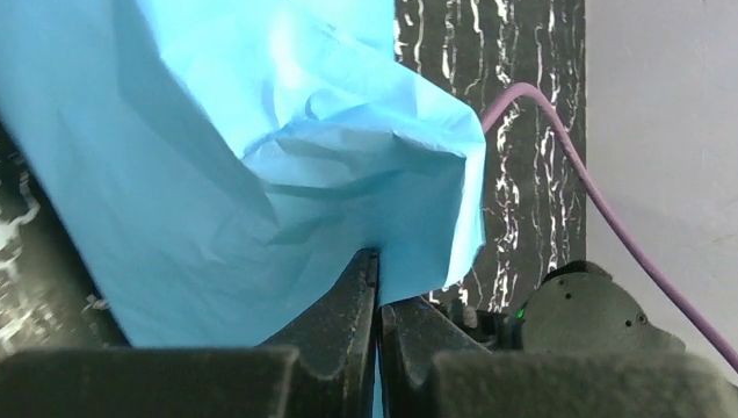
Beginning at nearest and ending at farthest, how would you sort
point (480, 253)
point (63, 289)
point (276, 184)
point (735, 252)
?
point (276, 184)
point (63, 289)
point (480, 253)
point (735, 252)

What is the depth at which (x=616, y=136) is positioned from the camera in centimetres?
70.6

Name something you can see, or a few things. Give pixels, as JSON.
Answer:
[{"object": "light blue paper", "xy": [203, 151]}]

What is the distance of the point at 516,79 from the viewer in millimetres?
578

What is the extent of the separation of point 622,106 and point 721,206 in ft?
0.602

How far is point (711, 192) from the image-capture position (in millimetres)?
634

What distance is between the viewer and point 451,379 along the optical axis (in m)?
0.036

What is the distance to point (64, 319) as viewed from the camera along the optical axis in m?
0.265

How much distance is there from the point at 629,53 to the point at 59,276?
71.0 centimetres

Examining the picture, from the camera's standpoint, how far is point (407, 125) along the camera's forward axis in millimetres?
114

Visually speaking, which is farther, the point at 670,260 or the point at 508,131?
the point at 670,260

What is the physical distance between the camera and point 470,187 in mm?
107

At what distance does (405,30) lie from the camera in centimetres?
43.5

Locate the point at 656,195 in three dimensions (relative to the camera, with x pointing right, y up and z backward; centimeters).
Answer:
(40.0, 1.9, -68.2)

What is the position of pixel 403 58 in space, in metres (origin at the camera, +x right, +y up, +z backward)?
(0.030, 0.131, -0.435)

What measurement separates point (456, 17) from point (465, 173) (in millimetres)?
428

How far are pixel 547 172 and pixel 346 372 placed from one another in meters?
0.633

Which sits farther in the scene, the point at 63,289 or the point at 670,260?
the point at 670,260
